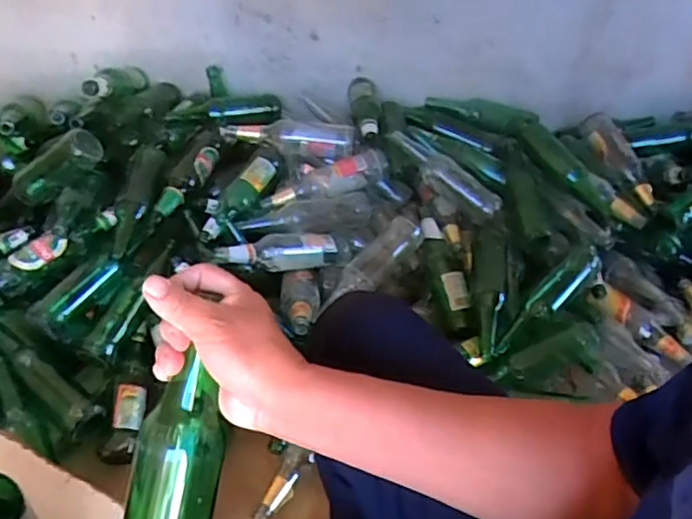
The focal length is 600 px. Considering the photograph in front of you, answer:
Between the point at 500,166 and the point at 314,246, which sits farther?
the point at 500,166

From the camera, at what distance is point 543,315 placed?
40.55 inches

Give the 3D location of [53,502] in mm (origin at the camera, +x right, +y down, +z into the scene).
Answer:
(-305, 254, 631)

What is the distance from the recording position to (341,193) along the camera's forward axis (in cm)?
115.4

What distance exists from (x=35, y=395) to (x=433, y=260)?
0.706 metres

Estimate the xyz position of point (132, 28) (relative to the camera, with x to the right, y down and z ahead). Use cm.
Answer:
(-44.3, -48.0, 126.2)

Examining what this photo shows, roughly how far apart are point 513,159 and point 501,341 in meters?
0.472

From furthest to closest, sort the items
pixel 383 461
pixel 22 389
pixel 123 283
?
pixel 123 283
pixel 22 389
pixel 383 461

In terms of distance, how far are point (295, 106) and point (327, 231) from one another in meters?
0.365

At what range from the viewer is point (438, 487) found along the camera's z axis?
0.427 meters

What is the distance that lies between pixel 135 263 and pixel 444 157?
25.07 inches

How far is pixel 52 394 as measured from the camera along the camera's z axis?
0.906 meters

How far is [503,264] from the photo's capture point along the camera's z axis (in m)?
1.076

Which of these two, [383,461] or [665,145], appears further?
[665,145]

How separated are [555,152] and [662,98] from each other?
543mm

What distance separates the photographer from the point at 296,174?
1199mm

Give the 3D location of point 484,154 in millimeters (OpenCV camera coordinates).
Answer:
(298, -226, 1287)

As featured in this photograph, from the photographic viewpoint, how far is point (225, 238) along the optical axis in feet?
3.543

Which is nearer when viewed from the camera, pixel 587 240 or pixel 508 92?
pixel 587 240

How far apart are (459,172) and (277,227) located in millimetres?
385

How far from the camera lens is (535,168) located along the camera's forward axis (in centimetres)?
123.9

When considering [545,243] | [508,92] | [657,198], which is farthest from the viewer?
[508,92]

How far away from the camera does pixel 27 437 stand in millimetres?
894
